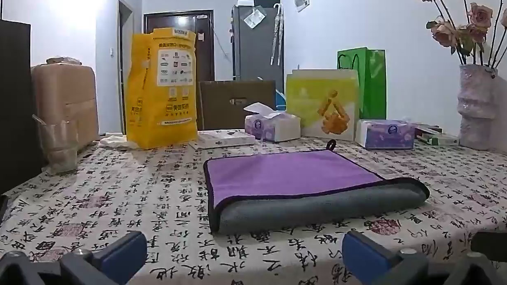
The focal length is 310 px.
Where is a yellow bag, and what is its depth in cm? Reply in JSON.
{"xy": [161, 86], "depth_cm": 73.2}
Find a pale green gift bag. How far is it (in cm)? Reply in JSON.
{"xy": [323, 104], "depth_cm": 83.6}
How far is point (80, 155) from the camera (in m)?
0.709
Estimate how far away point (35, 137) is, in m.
0.535
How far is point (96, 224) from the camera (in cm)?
34.8
